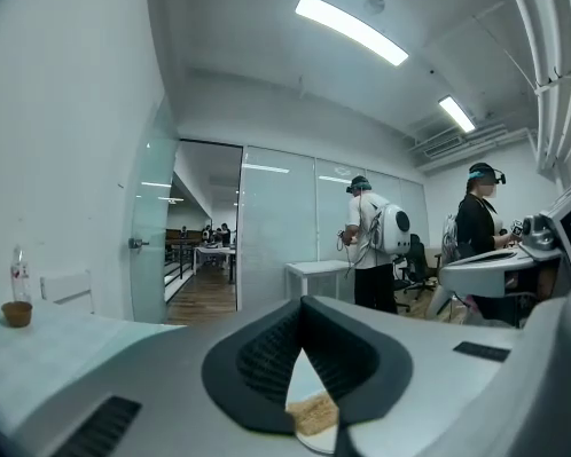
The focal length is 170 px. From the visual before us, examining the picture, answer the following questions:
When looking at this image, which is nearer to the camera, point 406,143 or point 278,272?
point 278,272

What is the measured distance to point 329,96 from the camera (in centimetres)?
213.1

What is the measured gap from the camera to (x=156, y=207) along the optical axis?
4.668ft

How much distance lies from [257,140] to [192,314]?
2.355 meters

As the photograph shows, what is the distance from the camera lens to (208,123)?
1.787 meters

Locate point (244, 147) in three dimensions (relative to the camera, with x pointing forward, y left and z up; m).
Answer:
(1.986, 0.519, 1.001)

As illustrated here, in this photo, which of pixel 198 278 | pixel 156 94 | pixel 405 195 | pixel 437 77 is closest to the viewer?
pixel 156 94

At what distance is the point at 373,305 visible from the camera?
138.4 cm

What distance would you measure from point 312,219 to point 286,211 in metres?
0.381

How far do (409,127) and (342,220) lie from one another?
2.444 m

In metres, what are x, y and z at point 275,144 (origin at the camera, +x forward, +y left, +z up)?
(2.091, 0.139, 1.086)

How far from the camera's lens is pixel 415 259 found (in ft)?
7.260

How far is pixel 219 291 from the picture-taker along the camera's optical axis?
9.622 ft

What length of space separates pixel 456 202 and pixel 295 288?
3.767m

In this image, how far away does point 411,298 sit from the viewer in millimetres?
2212

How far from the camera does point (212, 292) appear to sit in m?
2.829

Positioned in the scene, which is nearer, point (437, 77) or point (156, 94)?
point (156, 94)

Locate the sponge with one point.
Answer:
(313, 412)
